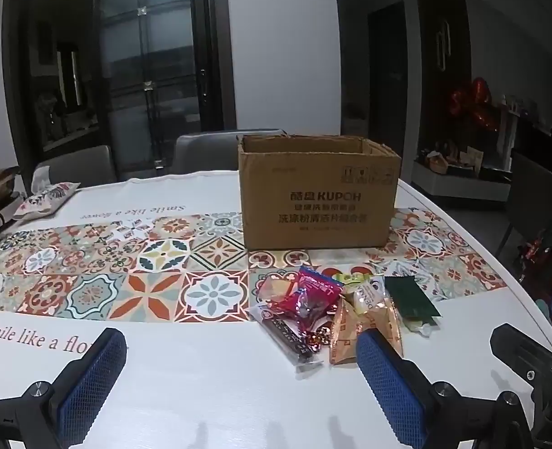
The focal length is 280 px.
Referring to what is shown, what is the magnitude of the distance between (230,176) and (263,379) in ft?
1.98

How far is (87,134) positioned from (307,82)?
2.19 m

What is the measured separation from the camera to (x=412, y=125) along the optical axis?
245.7 cm

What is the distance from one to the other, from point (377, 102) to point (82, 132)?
11.119 ft

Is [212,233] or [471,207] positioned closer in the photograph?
[212,233]

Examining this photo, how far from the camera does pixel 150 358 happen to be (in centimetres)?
24.4

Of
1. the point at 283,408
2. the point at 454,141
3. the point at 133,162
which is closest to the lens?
the point at 283,408

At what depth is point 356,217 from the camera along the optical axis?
40.6cm

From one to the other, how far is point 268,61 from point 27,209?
1.31 m

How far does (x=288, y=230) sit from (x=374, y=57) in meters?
3.58

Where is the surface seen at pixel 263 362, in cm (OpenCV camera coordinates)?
(-0.9, 13.5, 25.1)

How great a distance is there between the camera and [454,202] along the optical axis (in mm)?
2384

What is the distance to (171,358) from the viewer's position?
248 mm

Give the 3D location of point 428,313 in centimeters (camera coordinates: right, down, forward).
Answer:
(18.3, 9.8, 28.1)

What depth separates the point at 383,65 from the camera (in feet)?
9.22

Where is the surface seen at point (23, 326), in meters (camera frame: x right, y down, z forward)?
(-0.349, 0.135, 0.249)

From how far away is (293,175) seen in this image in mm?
368

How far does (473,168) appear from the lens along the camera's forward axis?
2.17 meters

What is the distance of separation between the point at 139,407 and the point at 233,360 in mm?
106

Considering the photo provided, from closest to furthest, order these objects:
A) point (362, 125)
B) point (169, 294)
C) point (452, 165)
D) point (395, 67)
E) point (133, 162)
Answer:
point (169, 294) → point (133, 162) → point (452, 165) → point (395, 67) → point (362, 125)

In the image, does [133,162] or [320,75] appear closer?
[320,75]

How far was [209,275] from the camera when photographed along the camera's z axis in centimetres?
37.4

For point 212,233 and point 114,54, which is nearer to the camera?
point 212,233
